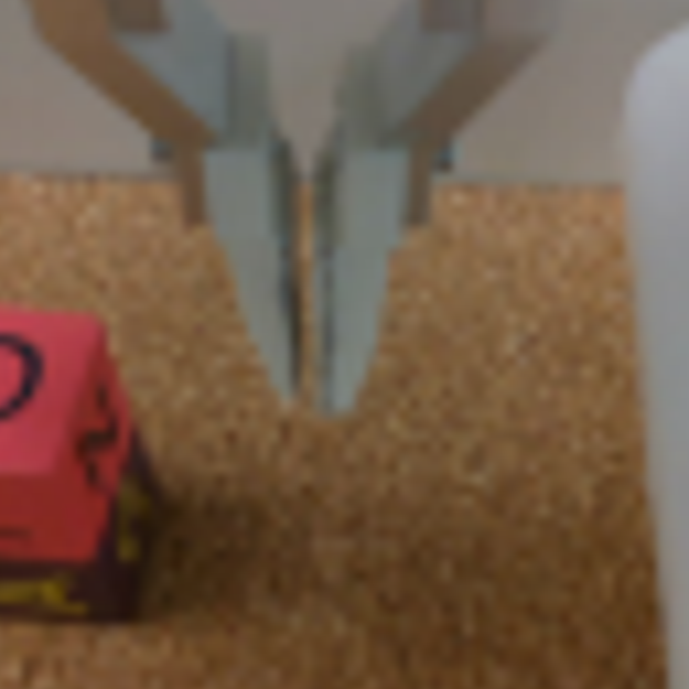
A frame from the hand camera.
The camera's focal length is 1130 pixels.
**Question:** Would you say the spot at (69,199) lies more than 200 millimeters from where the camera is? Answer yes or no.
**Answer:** Yes

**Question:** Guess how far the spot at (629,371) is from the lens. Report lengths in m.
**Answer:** It's about 0.277 meters away.

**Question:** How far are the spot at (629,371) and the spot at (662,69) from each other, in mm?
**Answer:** Estimated: 100 millimeters.

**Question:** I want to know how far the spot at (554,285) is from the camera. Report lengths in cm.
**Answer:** Its depth is about 29.6 centimeters.

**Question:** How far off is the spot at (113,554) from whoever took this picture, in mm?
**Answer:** Close to 228 millimeters.

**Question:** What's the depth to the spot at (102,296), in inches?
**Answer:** About 11.8 inches from the camera.

